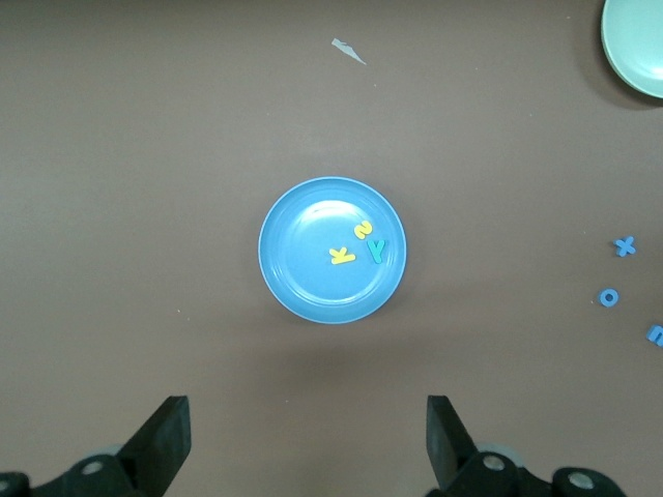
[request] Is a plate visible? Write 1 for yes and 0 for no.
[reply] 1
